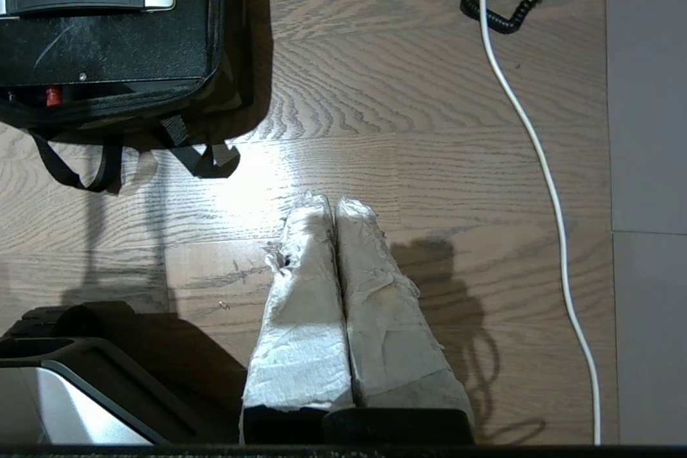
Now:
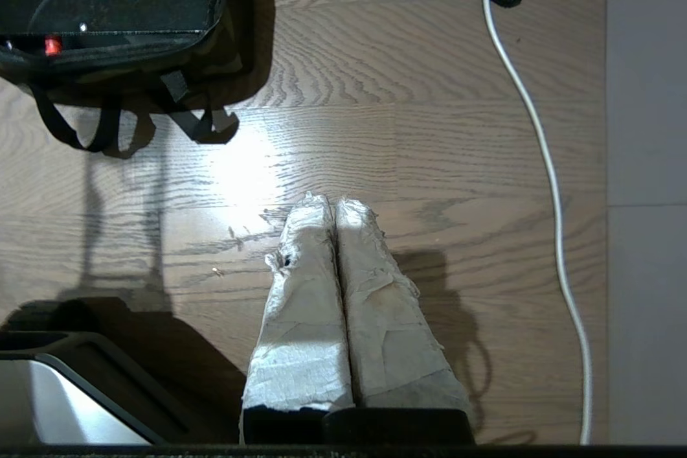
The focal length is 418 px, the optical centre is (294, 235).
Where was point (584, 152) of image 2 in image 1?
[588, 176]
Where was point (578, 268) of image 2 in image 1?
[585, 293]
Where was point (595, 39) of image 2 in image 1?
[596, 62]
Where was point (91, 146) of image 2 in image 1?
[94, 184]
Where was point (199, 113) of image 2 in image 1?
[200, 147]
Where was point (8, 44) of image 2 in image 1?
[9, 97]
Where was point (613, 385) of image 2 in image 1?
[623, 410]
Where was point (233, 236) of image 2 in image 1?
[237, 269]
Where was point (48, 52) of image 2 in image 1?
[49, 103]
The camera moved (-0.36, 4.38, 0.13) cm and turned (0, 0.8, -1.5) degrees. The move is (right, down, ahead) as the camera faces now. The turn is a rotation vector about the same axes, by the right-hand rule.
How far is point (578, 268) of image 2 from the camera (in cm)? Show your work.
Same point in image 1: (585, 293)
Lens distortion: small
With the camera's turn undone = (585, 293) rotated by (0, -0.8, 1.5) degrees = (575, 300)
Disparity in y = 300 - 268 = 32 px
Pixels from centre = 300 - 235 = 65 px
Depth = (focal length * move down - pixels from centre * move ahead) / disparity = (418 * 4.38 - 65 * 0.13) / 32 = (1830.84 - 8.45) / 32 = 1822.39 / 32 = 56.9 cm
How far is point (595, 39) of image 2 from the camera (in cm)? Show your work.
Same point in image 1: (596, 62)
Lens distortion: small
With the camera's turn undone = (596, 62) rotated by (0, -0.8, 1.5) degrees = (592, 72)
Disparity in y = 72 - 39 = 33 px
Pixels from centre = 72 - 235 = -163 px
Depth = (focal length * move down - pixels from centre * move ahead) / disparity = (418 * 4.38 - (-163) * 0.13) / 33 = (1830.84 - (-21.19)) / 33 = 1852.03 / 33 = 56.1 cm
